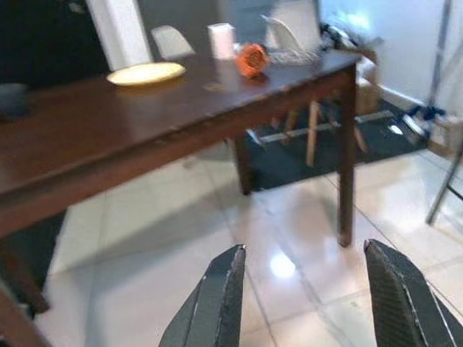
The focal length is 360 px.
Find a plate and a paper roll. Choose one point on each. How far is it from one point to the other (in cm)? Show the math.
Plate: at (146, 73), depth ≈ 103.3 cm
Paper roll: at (221, 32), depth ≈ 108.7 cm
Gap in the image plane ≈ 25.3 cm
Depth gap = 108.7 - 103.3 = 5.4 cm
Total distance = √(gap in the image plane² + depth gap²) = √(25.3² + 5.4²) = 25.9 cm
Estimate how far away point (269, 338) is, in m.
1.04
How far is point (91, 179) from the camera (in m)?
0.63
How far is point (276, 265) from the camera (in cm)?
128.5
